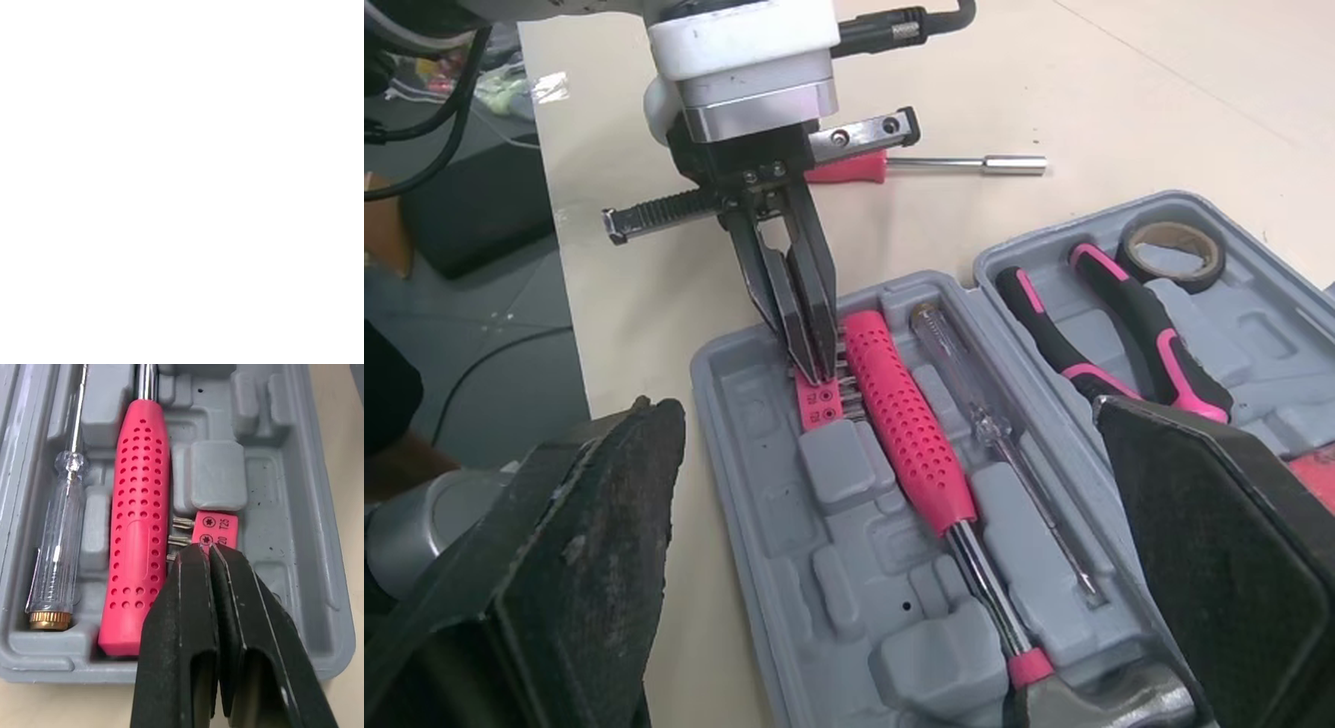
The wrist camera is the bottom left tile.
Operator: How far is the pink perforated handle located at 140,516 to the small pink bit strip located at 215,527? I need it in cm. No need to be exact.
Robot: 3 cm
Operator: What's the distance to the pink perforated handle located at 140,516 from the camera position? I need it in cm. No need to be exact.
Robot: 11 cm
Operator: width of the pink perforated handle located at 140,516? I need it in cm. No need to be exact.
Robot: 2 cm
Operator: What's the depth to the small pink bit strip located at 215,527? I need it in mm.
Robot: 115 mm
